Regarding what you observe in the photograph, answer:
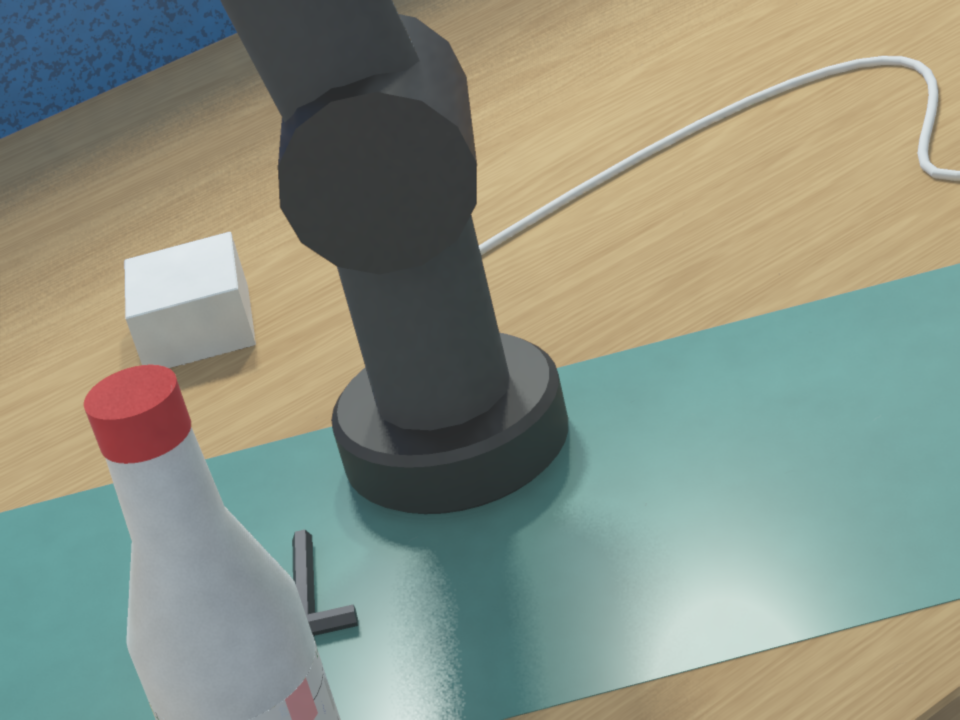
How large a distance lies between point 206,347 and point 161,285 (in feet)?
0.14

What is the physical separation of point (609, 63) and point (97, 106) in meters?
0.40

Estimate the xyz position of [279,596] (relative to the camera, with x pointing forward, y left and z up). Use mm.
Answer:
(629, 67, -79)

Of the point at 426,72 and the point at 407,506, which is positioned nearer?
the point at 426,72

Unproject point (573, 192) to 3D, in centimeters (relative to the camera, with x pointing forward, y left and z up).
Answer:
(113.3, -5.6, 10.0)

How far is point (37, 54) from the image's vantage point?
139.7cm

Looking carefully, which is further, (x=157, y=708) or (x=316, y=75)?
(x=316, y=75)

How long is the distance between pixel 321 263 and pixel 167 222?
14.4 cm

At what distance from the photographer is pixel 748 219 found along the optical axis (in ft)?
3.52

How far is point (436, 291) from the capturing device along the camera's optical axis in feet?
2.81

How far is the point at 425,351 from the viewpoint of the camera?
872 mm

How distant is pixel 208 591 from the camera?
0.61 meters

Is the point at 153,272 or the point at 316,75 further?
the point at 153,272

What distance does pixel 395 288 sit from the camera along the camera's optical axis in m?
0.85

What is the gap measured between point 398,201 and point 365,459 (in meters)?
0.14

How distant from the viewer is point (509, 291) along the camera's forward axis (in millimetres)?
1061

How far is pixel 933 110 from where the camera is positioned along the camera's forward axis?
3.695ft

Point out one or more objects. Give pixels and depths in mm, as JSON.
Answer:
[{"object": "bottle", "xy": [199, 572], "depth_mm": 609}]
